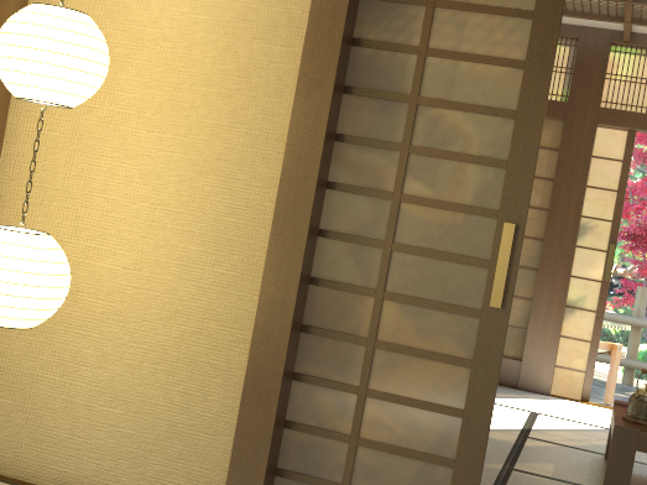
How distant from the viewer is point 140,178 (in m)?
4.13

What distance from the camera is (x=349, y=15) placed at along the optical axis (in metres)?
3.91

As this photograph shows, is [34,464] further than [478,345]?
Yes

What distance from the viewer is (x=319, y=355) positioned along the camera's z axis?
4081mm

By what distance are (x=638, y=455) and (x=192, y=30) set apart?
437cm

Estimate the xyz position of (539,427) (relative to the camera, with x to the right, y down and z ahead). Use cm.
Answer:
(144, 123, 737)

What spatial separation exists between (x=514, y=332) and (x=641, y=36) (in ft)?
8.52

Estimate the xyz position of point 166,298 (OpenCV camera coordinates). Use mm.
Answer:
(-586, 208, 4098)

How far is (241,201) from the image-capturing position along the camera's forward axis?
402cm

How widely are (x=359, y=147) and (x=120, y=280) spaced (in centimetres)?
103

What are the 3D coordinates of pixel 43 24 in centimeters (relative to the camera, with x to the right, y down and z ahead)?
(-85, -67, 332)

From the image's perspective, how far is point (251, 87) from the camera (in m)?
4.02

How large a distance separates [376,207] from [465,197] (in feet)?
1.08

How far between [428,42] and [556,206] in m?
5.15

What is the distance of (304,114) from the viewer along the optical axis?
3.91 meters

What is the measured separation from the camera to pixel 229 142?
4.04 m

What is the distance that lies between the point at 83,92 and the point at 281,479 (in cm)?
163

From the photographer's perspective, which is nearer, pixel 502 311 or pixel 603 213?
pixel 502 311

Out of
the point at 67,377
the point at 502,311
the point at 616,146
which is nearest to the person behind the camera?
the point at 502,311

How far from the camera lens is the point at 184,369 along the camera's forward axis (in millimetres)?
4078

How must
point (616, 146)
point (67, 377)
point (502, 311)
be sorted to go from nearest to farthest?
point (502, 311), point (67, 377), point (616, 146)

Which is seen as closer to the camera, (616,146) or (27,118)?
(27,118)

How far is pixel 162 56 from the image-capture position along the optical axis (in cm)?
411
